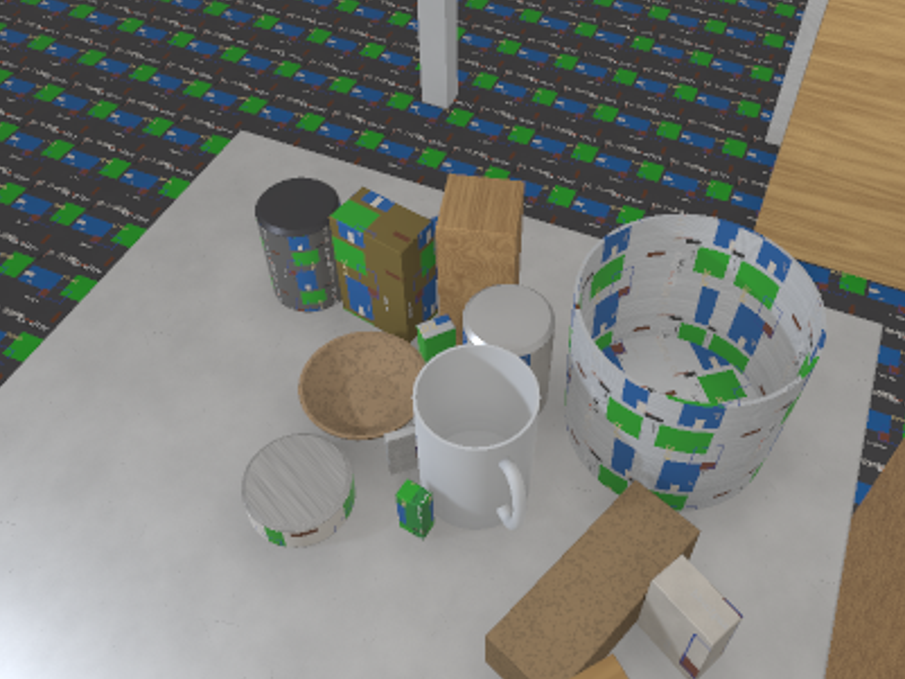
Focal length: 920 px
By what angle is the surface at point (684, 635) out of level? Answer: ~89 deg
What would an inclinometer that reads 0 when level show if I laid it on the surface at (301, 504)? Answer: ~0 deg
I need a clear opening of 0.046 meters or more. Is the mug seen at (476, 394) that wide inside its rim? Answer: Yes
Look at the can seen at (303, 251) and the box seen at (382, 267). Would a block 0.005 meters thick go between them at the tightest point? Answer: Yes
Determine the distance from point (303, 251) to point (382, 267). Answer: ~0.075 meters
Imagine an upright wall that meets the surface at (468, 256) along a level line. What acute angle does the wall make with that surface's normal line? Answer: ~90 deg
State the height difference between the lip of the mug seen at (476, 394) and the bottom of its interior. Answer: ~0.117 meters
